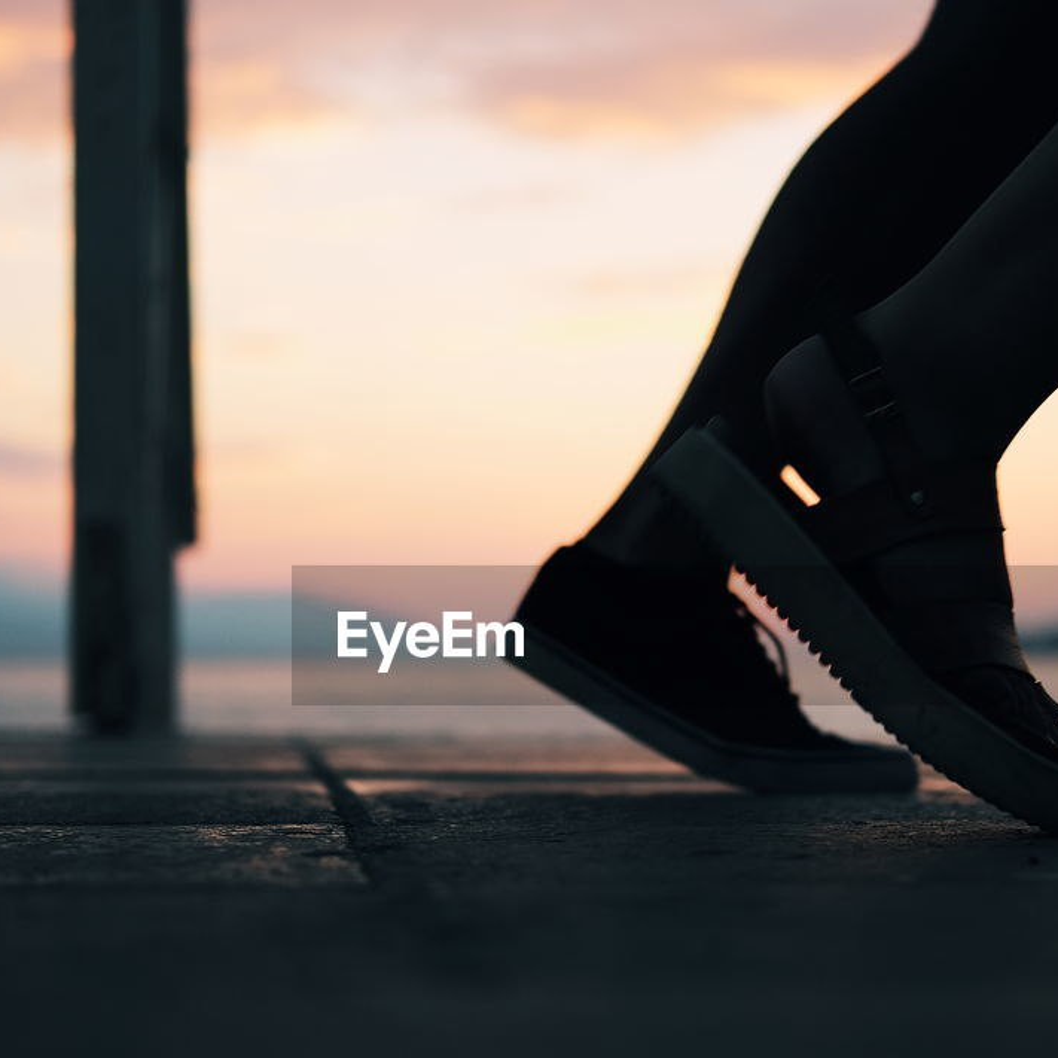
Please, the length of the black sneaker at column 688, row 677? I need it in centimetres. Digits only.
24.0
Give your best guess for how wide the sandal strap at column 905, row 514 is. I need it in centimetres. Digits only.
3.0
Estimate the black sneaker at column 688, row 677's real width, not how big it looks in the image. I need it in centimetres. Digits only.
9.7
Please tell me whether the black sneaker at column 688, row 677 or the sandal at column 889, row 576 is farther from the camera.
black sneaker
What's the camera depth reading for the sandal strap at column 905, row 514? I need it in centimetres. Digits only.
116.6
